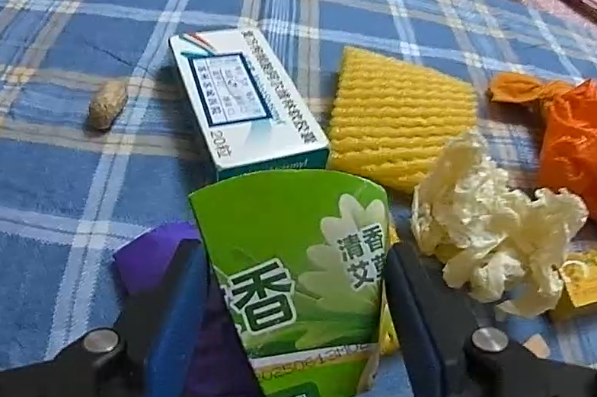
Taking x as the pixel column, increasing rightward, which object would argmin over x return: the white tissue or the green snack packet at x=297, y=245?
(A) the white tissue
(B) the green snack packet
B
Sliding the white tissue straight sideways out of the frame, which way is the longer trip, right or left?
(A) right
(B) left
B
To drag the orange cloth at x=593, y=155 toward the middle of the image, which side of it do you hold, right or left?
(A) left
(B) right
A
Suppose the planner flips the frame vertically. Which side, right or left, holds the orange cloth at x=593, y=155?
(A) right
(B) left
A
